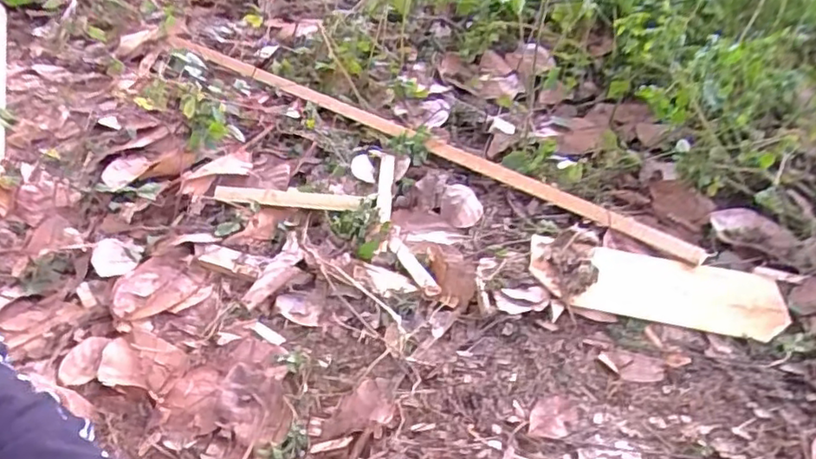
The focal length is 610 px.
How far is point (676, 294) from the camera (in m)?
0.742
